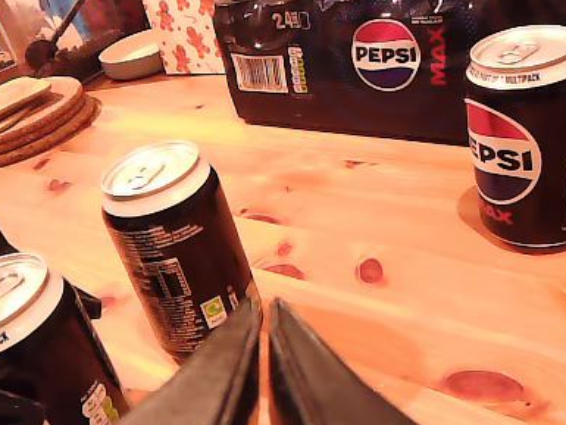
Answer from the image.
Find the depth of the spot at <206, 233>.
=> 13.4 in
Which is nearer to us in this shot, the spot at <503, 205> or the spot at <75, 225>?
=> The spot at <503, 205>
Work out which of the spot at <153, 209> and the spot at <381, 230> is closer to the camera.
=> The spot at <153, 209>
In terms of distance from the camera, does the spot at <293, 224> exceed the spot at <562, 63>? Yes or no?
=> Yes
